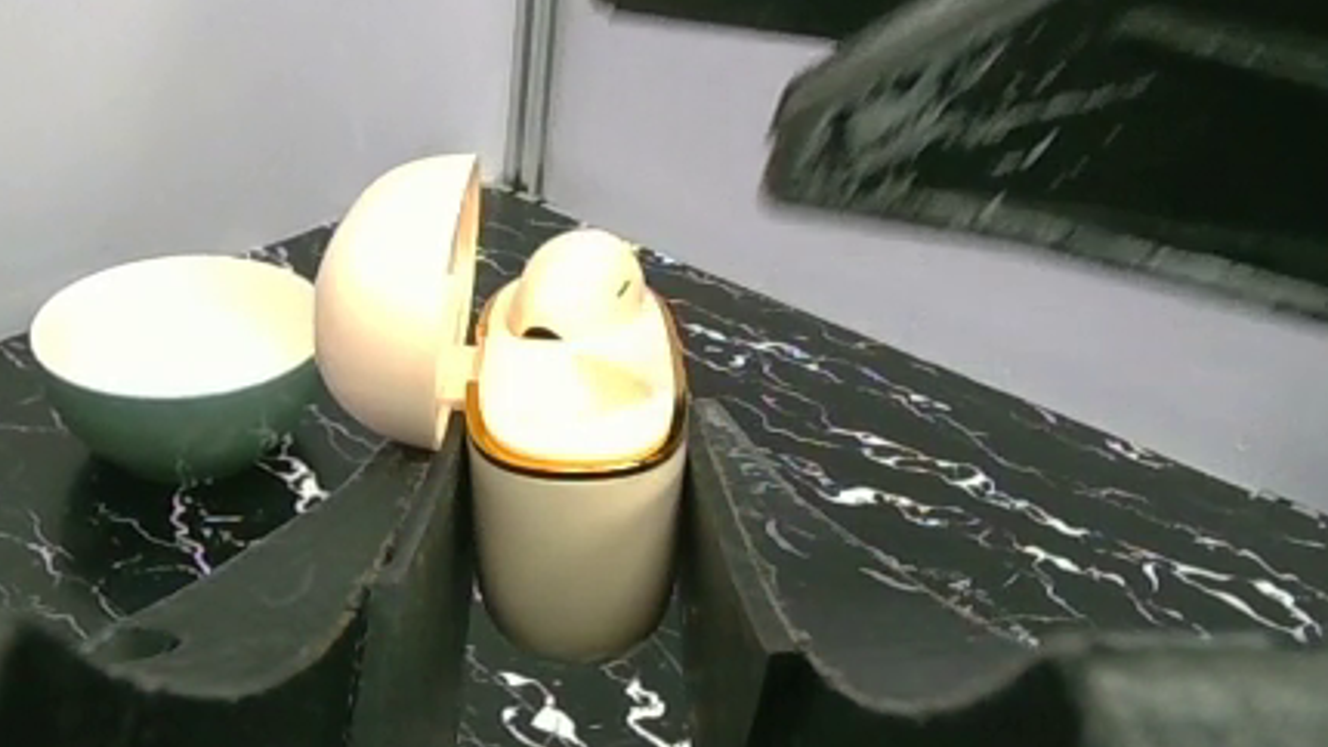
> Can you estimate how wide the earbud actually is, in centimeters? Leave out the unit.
1.4
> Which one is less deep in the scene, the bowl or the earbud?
earbud
